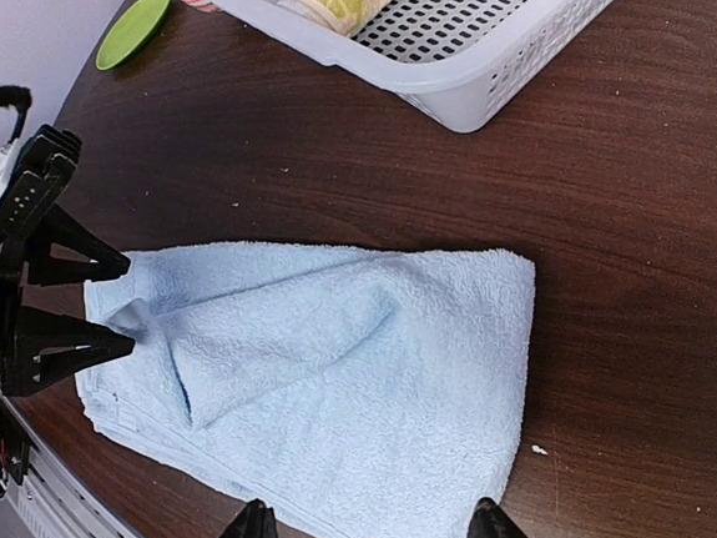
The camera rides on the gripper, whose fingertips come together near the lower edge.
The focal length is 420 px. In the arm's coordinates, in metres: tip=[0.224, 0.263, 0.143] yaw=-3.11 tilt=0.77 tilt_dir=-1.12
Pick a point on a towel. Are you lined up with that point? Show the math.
Towel: pixel (338, 385)
Where the gripper would land if it went straight down: (456, 462)
Error right in the image ≈ -0.064 m
Error up in the image ≈ 0.042 m
Image right, in the arm's axes = (cos(yaw), sin(yaw)) = (cos(-3.11), sin(-3.11)) = (-1.000, -0.032)
Image up, in the arm's axes = (-sin(yaw), cos(yaw)) = (0.032, -1.000)
Move = error right * image right + error up * image up = -0.064 * (-1.000, -0.032) + 0.042 * (0.032, -1.000) = (0.065, -0.040) m
Goal = tip + move = (0.224, 0.263) + (0.065, -0.040) = (0.289, 0.223) m
Distance to move = sqrt(0.065^2 + (-0.040)^2) = 0.076 m
Lined up (within 0.02 m)? 0.076 >= 0.02, so no
